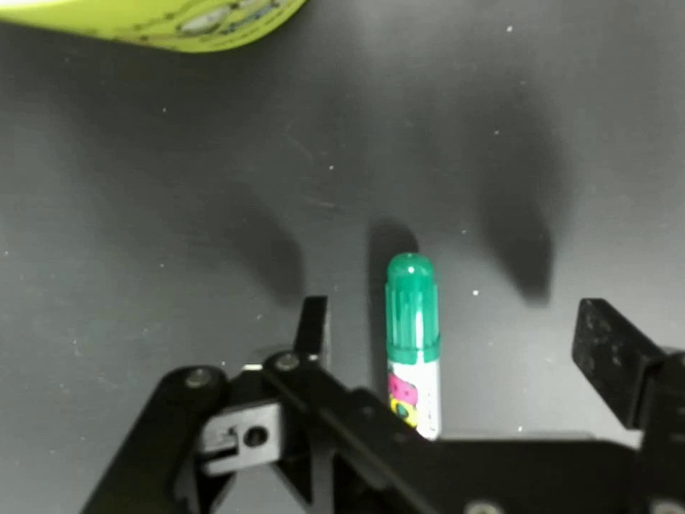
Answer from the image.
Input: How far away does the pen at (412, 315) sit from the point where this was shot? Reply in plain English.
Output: About 6.3 in from the camera.
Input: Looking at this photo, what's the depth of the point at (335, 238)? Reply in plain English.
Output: 6.7 in from the camera.
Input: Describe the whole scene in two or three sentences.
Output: The view looks down at a dark grey surface dotted with small white specks. A marker with a green cap and a white, colorfully printed body lies between the two black fingers of a gripper, and several soft shadows fall on the surface. Part of a bright yellow-green object with a printed design shows at the upper left.
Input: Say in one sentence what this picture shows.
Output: A black gripper is positioned around a small marker with a green cap on a dark grey surface, with part of a yellow-green object at the top edge.
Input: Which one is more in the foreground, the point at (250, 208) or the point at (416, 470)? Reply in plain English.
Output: Should be the point at (416, 470).
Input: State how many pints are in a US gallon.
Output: Eight pints.
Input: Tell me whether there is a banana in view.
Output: No, there isn't.
